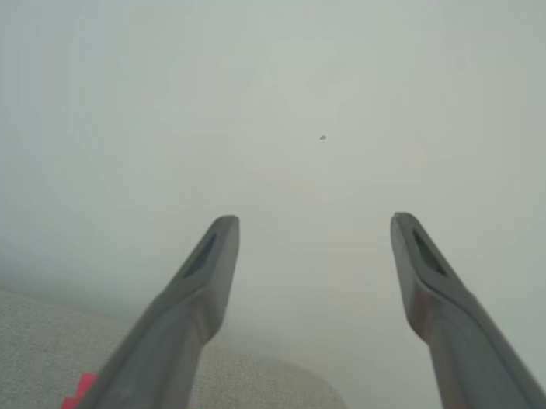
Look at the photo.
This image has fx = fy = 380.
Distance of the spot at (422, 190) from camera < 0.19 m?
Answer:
no
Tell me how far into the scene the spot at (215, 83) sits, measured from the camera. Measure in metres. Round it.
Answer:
Depth: 0.39 m.
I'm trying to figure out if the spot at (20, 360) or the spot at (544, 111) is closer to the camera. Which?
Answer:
It looks like the spot at (20, 360) is nearer.
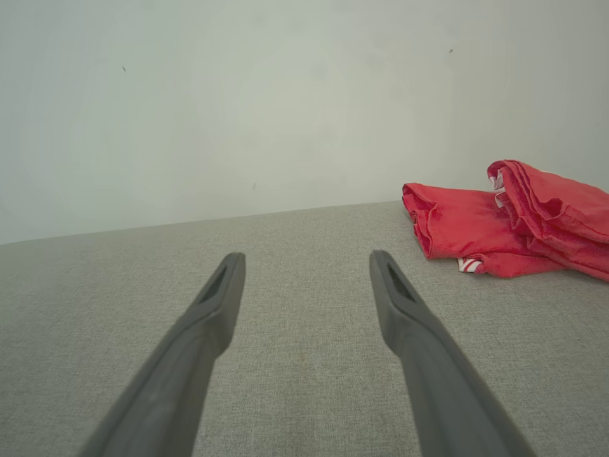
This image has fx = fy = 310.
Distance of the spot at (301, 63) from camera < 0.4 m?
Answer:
no
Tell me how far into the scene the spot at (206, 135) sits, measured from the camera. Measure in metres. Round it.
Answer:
Depth: 0.62 m.
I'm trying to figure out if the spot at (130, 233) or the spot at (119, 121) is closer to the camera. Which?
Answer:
It looks like the spot at (130, 233) is nearer.
